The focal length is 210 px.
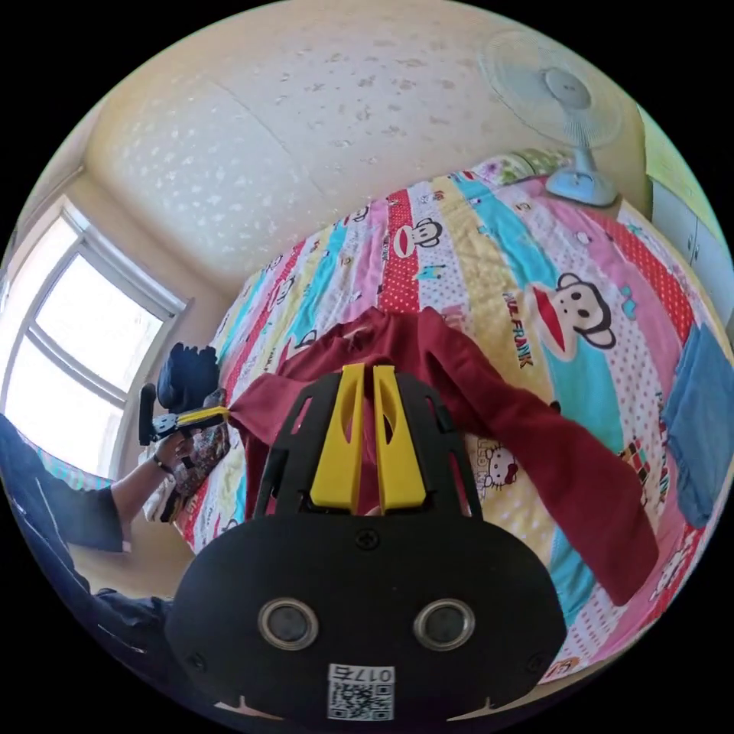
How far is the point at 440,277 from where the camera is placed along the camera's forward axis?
46.2 centimetres

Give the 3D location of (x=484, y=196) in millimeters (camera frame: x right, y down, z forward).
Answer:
(421, -634, 541)

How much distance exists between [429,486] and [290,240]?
1560 millimetres

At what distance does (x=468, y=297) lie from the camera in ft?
1.289

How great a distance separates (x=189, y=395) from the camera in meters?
0.750

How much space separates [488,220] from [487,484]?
67.7cm

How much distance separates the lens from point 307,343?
59.4cm

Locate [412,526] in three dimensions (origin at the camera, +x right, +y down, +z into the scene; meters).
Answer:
(0.012, 0.040, 0.047)

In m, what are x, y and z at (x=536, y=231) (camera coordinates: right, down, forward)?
(0.437, -0.365, 0.373)

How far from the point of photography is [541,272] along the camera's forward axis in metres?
0.331

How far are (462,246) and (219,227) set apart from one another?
1.596m

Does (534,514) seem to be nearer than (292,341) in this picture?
Yes

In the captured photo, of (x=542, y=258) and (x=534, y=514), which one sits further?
(x=542, y=258)

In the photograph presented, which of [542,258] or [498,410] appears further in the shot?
[542,258]

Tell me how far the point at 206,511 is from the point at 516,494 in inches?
32.40

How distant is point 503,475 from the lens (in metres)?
0.233

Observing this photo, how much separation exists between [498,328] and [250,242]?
1.624m

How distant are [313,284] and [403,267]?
0.383 meters

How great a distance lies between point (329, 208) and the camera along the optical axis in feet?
3.277

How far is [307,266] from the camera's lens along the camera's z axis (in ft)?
3.000

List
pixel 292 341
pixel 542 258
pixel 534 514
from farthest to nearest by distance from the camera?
pixel 292 341 > pixel 542 258 > pixel 534 514

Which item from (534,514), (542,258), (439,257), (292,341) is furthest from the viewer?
(292,341)

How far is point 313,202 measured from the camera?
96.8 centimetres
